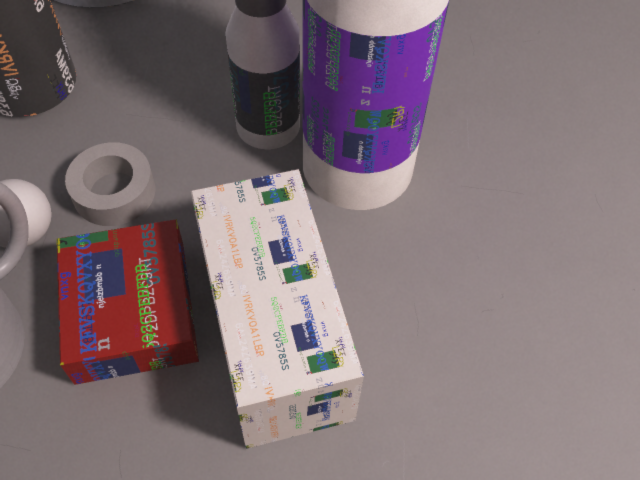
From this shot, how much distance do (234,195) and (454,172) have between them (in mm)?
171

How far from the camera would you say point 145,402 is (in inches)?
16.24

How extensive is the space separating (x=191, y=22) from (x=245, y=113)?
0.136m

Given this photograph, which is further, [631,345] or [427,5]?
[631,345]

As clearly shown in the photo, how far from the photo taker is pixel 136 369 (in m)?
0.416

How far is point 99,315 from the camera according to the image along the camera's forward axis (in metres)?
0.406

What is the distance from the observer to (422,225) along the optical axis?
47.9cm

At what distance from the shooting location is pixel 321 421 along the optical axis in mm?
393

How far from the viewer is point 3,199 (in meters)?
0.391

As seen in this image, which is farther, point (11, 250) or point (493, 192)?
point (493, 192)

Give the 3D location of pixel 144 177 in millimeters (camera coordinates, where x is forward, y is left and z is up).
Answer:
(472, 113, 40)

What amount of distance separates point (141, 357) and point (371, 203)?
0.176m

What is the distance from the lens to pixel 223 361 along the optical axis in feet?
1.399

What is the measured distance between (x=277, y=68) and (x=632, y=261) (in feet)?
0.837

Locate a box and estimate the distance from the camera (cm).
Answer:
[124, 302], 41.1 cm

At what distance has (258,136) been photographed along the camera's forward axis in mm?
499

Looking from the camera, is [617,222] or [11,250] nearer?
[11,250]

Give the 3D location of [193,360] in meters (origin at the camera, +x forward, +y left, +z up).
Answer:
(0.422, 0.073, -0.069)
